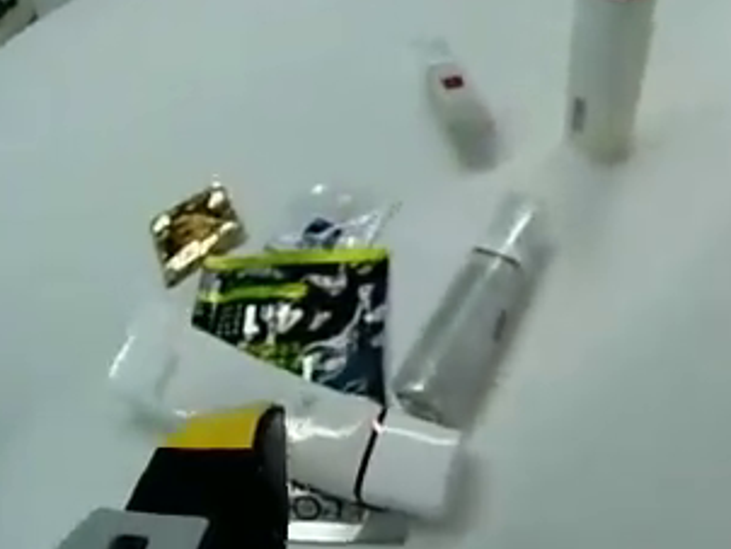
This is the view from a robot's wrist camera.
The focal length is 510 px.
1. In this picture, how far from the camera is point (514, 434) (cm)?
Roughly 21.9 centimetres.
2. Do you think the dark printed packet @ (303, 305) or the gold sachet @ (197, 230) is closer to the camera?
The dark printed packet.
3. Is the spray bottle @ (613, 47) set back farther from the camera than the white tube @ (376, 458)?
Yes.
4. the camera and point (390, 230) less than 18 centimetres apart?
No.
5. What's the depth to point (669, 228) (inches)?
Roughly 10.2 inches.
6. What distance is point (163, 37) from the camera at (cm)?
Roughly 54.9 centimetres.
